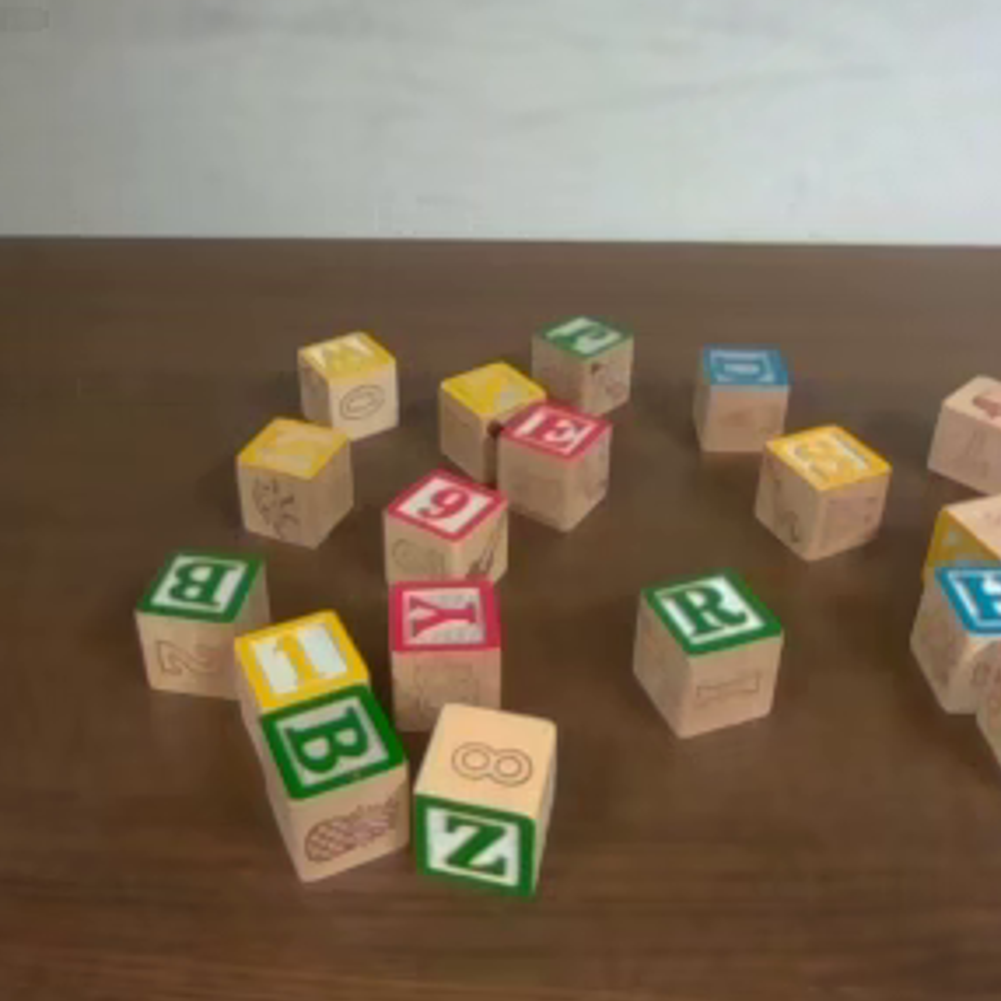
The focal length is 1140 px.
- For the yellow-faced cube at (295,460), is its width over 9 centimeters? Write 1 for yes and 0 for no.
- 0
